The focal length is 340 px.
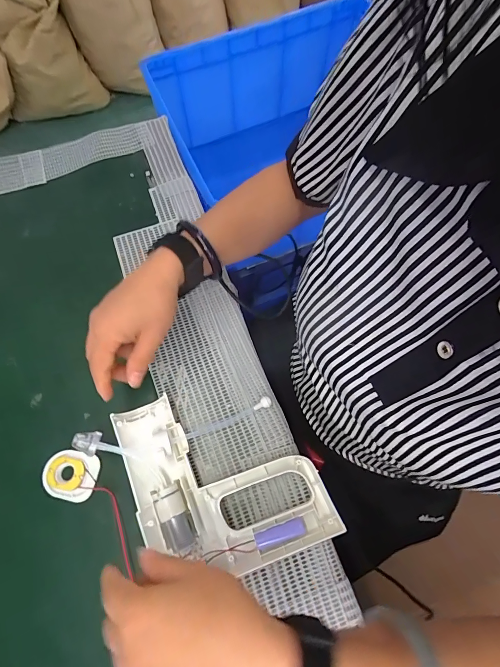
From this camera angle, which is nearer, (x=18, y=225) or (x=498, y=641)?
(x=498, y=641)

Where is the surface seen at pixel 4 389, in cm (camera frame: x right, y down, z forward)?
(-29.8, 6.8, 41.1)

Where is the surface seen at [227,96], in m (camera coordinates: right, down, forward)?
(-0.051, -0.549, 0.788)

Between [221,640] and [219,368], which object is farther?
[219,368]

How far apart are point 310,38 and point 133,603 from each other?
3.250 feet

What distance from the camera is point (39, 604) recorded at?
344 millimetres

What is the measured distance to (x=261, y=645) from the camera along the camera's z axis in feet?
0.583

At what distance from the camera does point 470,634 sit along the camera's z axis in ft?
0.713

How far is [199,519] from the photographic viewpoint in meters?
0.348

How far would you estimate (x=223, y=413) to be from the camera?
395 millimetres

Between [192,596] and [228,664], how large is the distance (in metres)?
0.037

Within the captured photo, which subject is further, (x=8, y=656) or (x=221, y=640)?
(x=8, y=656)

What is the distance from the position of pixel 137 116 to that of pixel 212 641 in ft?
6.254

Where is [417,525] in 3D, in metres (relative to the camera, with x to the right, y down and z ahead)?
(0.238, 0.272, 0.481)

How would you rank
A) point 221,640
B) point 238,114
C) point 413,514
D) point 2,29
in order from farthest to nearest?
point 2,29 → point 238,114 → point 413,514 → point 221,640

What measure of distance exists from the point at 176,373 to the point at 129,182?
31.0 cm

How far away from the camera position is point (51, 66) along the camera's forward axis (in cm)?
124.8

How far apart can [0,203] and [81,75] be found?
1214mm

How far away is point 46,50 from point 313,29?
103.2 centimetres

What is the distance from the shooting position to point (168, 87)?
0.713 m

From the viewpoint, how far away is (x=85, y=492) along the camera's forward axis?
366 millimetres

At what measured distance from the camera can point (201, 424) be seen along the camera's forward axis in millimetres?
391

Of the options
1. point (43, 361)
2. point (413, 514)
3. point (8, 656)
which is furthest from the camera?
point (413, 514)
